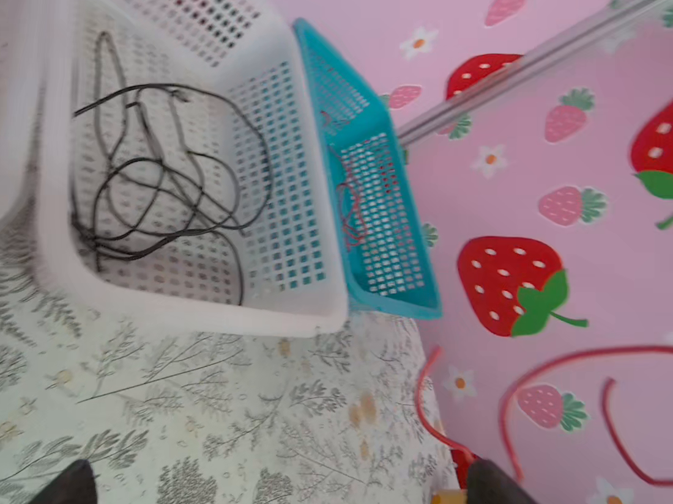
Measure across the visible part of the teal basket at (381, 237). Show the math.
Real span ~ 35.3 cm
Edge pixels: (332, 46), (399, 314)
Span in pixels = sqrt((399 - 332)**2 + (314 - 46)**2) = 276 px
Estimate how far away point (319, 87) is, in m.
0.609
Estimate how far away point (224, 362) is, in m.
0.378
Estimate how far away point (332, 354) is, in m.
0.519
